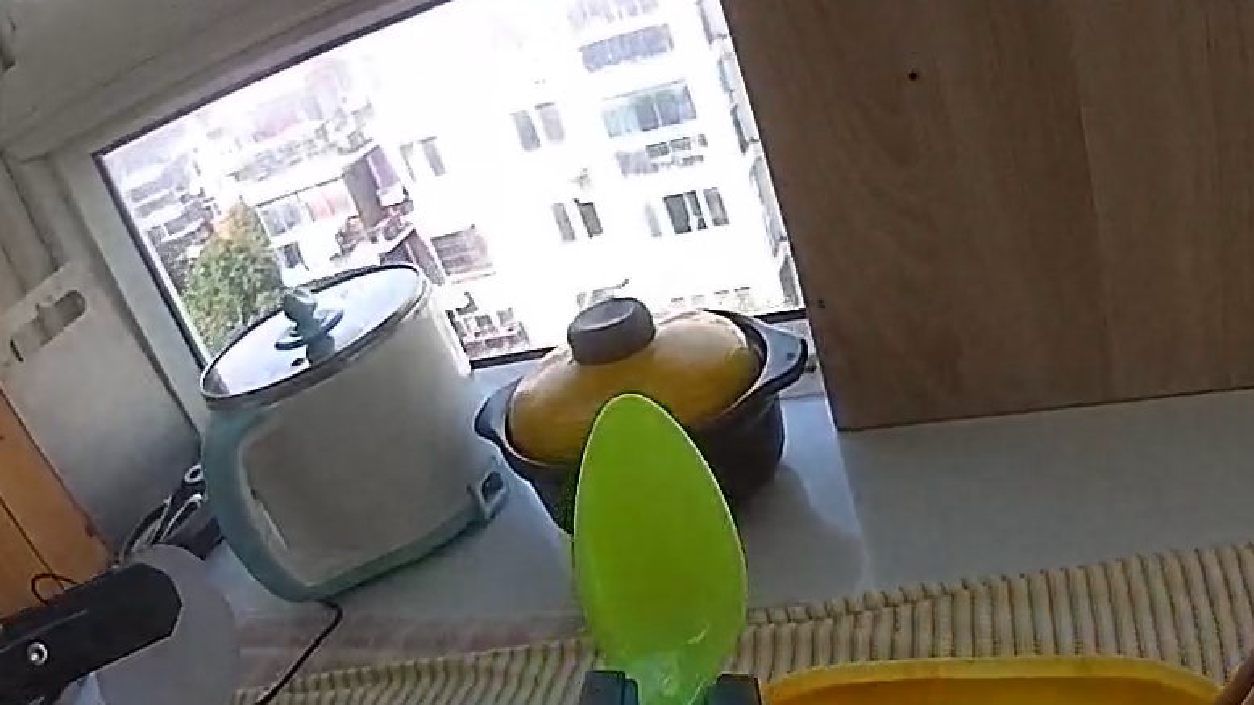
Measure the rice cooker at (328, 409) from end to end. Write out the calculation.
Actual span: about 18.5 cm
Edge pixels: (282, 304), (396, 566)
Apparent span = sqrt((396 - 282)^2 + (566 - 304)^2) = 286 px
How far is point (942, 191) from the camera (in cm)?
50.6
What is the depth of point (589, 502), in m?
0.136
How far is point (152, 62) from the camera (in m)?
0.639
